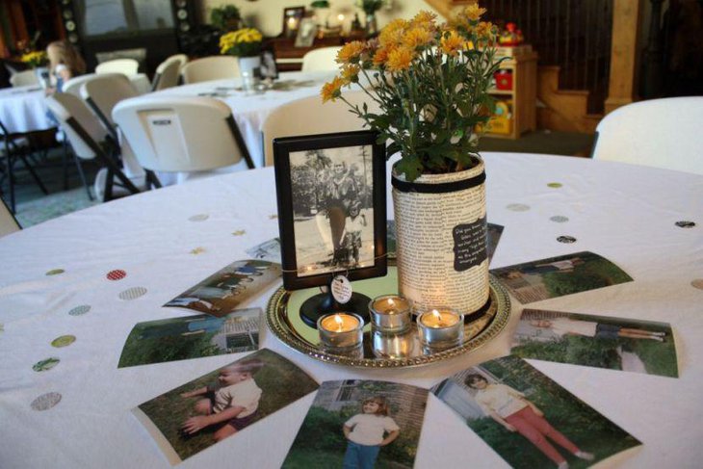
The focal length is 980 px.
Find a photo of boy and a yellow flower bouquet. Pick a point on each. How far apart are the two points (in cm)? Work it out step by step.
Photo of boy: pixel (222, 403), depth ≈ 92.7 cm
Yellow flower bouquet: pixel (425, 88), depth ≈ 94.9 cm
Gap across the image ≈ 35.9 cm
Depth gap = 94.9 - 92.7 = 2.2 cm
Total distance = √(gap across the image² + depth gap²) = √(35.9² + 2.2²) = 36.0 cm
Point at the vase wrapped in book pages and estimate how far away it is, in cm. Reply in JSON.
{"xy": [442, 240], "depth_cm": 97.9}
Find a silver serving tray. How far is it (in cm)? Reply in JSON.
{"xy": [376, 340], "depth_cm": 99.1}
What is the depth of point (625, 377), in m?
0.918
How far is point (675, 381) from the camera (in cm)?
90.5
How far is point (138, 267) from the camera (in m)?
1.243
